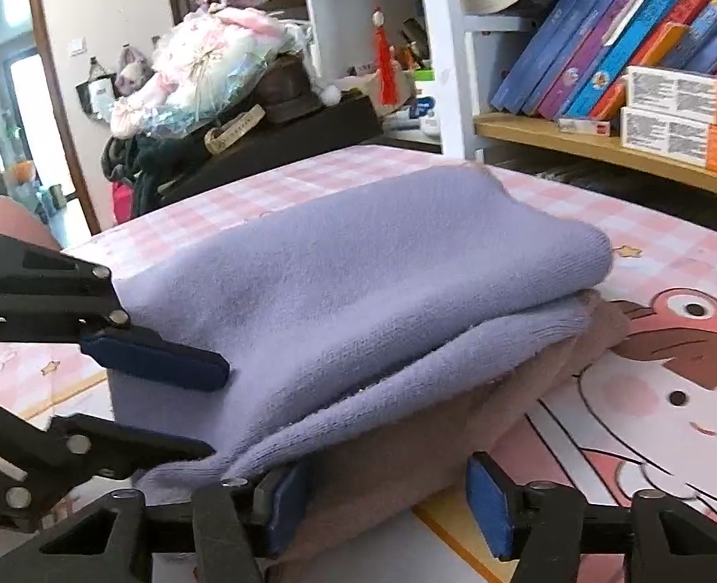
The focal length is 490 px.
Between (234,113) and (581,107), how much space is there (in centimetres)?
49.2

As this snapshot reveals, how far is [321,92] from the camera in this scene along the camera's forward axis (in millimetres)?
727

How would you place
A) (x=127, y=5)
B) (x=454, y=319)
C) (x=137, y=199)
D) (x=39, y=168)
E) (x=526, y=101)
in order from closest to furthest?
(x=454, y=319), (x=526, y=101), (x=137, y=199), (x=127, y=5), (x=39, y=168)

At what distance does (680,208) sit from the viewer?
409 mm

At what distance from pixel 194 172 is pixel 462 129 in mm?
381

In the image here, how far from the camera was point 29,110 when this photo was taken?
102.85 inches

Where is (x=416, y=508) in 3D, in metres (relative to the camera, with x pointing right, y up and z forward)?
(0.020, -0.077, 0.165)

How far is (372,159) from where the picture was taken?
2.096 feet

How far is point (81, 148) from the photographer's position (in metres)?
2.357

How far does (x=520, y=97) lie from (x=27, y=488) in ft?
2.024

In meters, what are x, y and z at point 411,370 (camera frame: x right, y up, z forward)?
(0.015, -0.022, 0.136)

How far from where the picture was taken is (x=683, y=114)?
0.347 meters

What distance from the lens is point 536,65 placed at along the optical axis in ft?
1.735

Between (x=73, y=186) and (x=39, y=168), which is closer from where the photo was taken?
(x=73, y=186)

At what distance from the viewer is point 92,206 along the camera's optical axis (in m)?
2.511

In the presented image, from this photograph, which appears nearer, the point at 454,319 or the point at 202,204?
the point at 454,319

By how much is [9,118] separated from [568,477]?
369.1cm

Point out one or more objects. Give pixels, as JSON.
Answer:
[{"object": "garment", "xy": [375, 294]}]
